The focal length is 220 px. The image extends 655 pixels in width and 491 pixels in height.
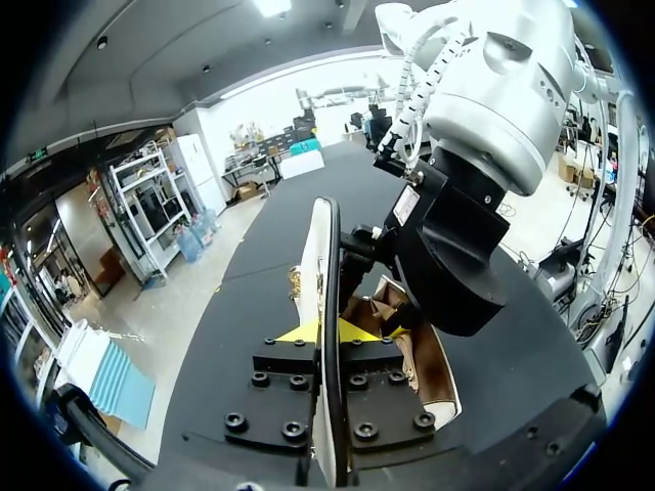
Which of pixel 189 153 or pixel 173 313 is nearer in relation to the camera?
pixel 173 313

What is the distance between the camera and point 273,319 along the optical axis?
0.394 meters

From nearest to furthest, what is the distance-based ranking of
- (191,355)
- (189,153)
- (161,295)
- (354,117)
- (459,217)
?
(459,217) < (191,355) < (161,295) < (189,153) < (354,117)

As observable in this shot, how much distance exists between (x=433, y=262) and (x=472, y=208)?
5.1 cm

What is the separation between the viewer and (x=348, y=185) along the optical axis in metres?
0.956

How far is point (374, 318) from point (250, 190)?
5514mm

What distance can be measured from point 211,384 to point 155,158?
451.2 centimetres

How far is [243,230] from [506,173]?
11.764 ft

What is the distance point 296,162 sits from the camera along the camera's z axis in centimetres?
153.9

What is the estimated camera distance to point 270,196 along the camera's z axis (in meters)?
1.189

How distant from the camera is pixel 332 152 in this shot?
6.619ft

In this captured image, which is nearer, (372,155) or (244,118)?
(372,155)

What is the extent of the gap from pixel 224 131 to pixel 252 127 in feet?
2.747

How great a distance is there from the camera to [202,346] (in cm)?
36.7

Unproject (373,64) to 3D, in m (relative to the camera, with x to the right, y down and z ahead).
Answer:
(1.300, -5.088, 4.515)

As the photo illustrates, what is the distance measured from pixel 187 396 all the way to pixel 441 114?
516 mm

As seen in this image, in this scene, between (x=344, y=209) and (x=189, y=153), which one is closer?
(x=344, y=209)

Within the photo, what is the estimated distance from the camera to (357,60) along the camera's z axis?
440.7 centimetres

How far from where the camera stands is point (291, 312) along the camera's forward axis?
0.399 m

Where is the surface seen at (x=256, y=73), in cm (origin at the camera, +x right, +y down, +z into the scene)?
(-188.5, -452.3, 420.2)

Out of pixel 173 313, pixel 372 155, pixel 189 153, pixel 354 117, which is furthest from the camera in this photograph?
pixel 354 117

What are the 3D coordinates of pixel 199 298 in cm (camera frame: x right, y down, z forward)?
(-141.4, 60.3, 203.6)

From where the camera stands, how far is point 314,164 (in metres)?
1.521
